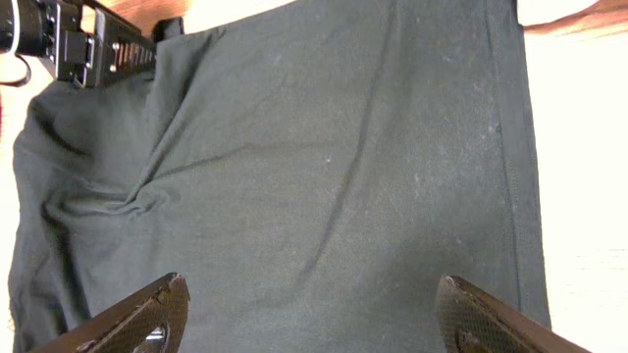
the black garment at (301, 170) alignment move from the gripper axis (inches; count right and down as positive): (-0.4, 2.0)
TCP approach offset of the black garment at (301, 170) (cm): 20.5
